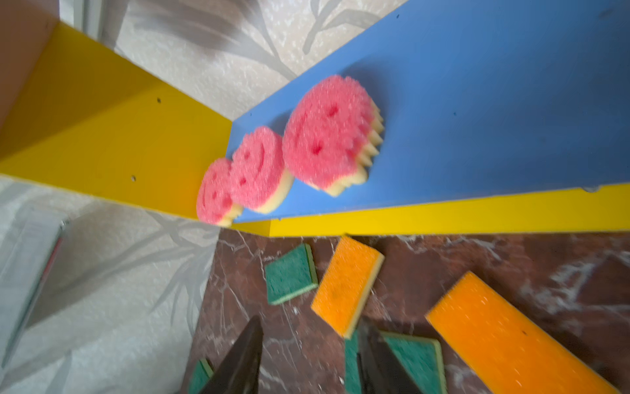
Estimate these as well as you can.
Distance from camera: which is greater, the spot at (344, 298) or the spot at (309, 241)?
spot at (309, 241)
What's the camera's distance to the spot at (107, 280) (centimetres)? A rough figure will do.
55
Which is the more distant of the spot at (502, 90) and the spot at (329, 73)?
spot at (329, 73)
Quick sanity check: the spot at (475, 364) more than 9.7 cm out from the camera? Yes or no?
yes
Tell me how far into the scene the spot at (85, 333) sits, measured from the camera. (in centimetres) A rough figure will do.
52
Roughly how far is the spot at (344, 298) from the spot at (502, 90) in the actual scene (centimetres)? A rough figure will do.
27
